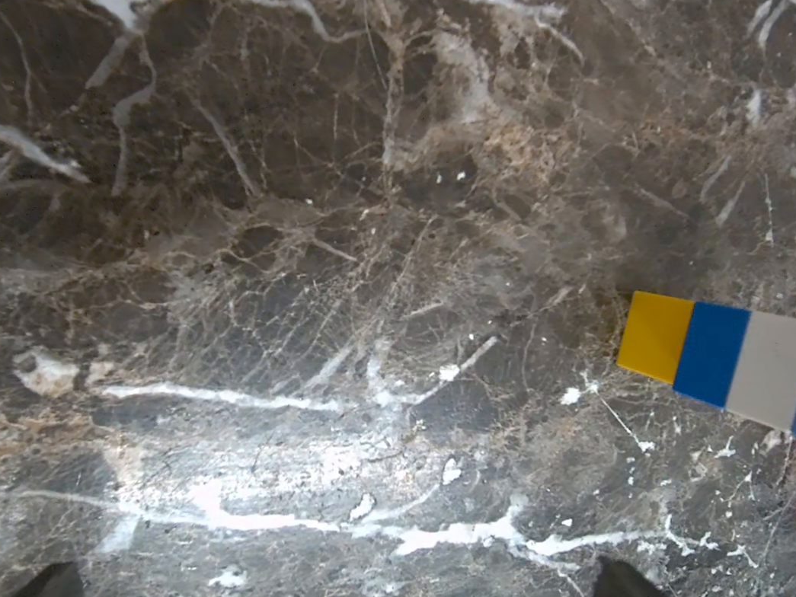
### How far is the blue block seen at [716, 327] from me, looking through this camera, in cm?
17.6 centimetres or so.

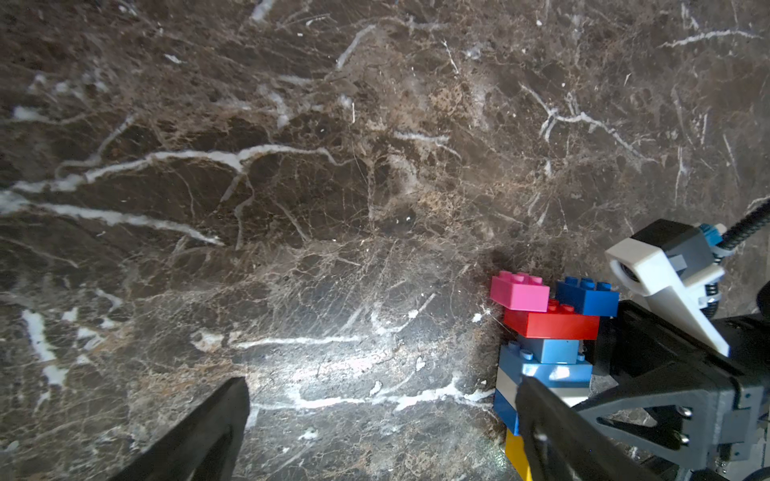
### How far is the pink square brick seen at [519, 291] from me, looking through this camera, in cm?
21.1 centimetres or so.

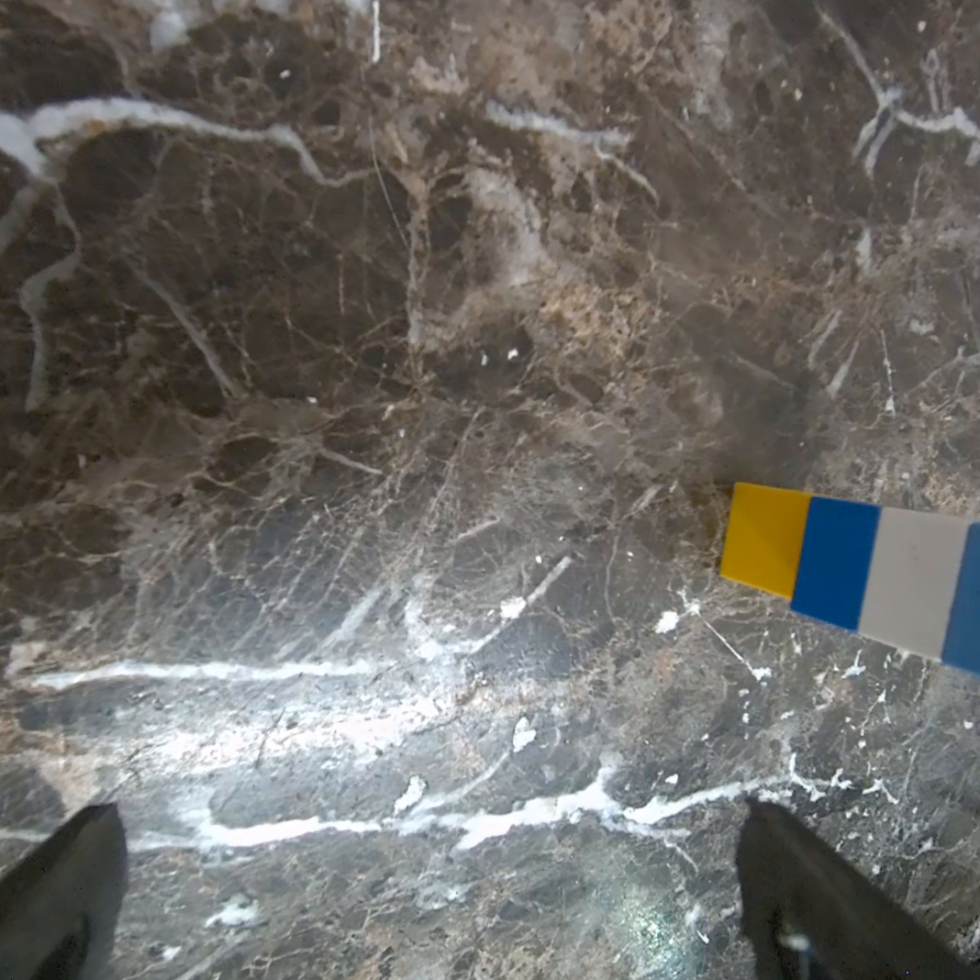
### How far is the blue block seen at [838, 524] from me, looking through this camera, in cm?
16.9 centimetres or so.

